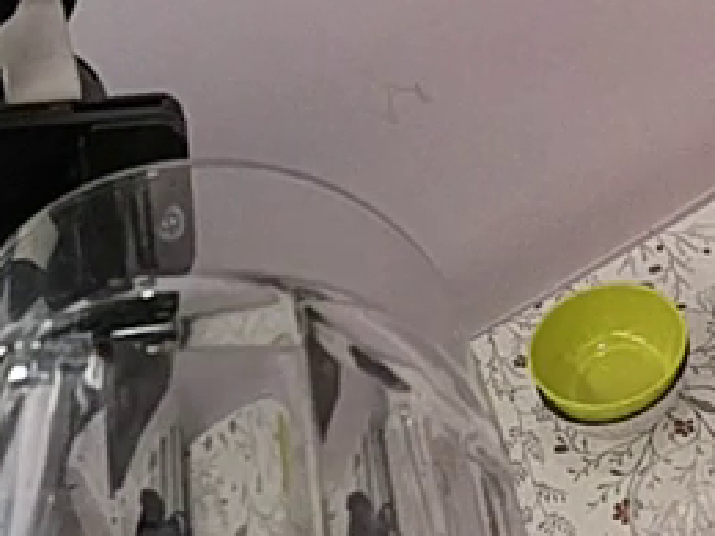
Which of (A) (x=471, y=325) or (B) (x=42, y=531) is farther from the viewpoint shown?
(A) (x=471, y=325)

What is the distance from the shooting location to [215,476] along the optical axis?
0.237ft

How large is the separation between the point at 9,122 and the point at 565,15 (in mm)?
609

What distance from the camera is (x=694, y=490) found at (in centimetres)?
59.9

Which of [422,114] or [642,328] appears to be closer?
[642,328]

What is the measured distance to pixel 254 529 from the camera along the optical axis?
68 millimetres

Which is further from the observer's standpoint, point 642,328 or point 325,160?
point 325,160

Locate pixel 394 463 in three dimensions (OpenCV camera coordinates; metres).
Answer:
(0.003, 0.017, 0.079)

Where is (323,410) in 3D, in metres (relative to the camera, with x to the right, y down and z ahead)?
(-0.003, 0.013, 0.082)

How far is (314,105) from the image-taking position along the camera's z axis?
71.3 centimetres

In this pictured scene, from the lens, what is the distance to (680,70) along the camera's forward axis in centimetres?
77.9

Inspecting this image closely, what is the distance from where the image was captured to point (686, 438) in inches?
24.85

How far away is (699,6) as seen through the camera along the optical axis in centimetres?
75.1

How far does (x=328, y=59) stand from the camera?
2.285ft

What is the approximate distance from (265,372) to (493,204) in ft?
2.395

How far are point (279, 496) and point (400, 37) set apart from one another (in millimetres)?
660

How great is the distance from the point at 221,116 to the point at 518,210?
0.904ft

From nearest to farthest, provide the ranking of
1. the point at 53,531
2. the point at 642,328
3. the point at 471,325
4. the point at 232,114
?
the point at 53,531
the point at 642,328
the point at 232,114
the point at 471,325

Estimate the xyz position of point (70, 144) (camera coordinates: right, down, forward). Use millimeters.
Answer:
(-61, -26, 191)

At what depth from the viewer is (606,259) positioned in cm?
80.2

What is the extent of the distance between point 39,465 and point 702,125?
828mm

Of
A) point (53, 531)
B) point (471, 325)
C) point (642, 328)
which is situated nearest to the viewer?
point (53, 531)

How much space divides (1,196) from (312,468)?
14.3 centimetres
